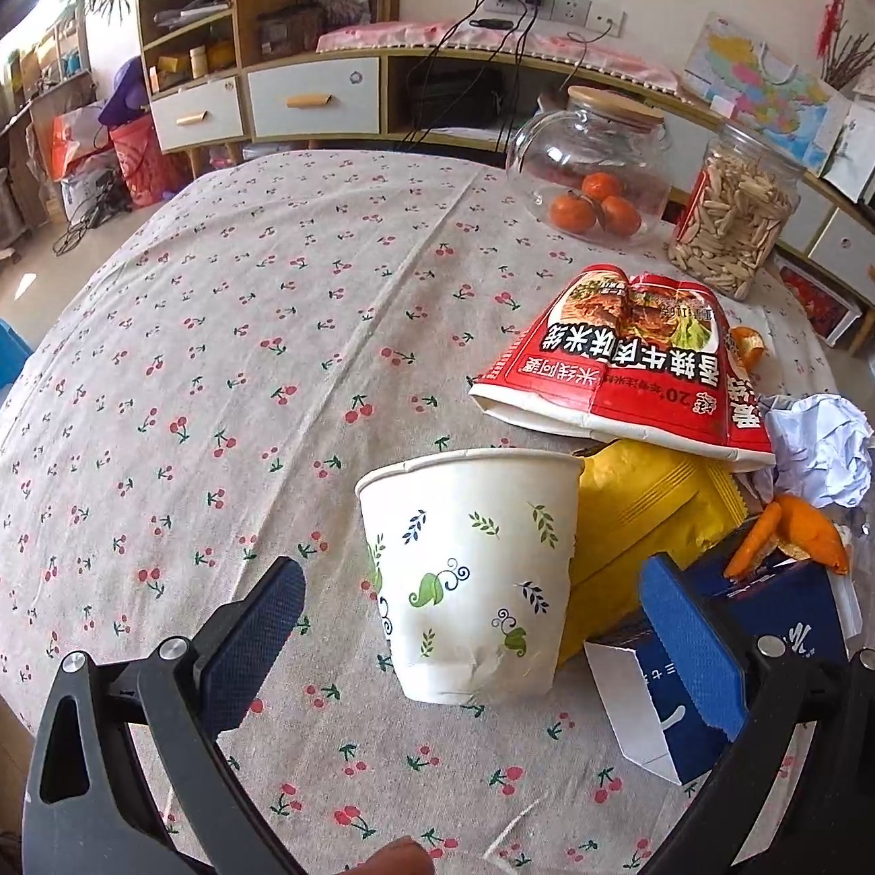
What distance is the blue carton at (775, 604) from the camera at? -> About 4.7 in.
Before the grasp: does the white paper cup at (473, 580) fit within a 2 in grip aperture? (Y/N) -> N
The white paper cup at (473, 580) and the red snack bag at (622, 364): which is further from the camera? -> My answer is the red snack bag.
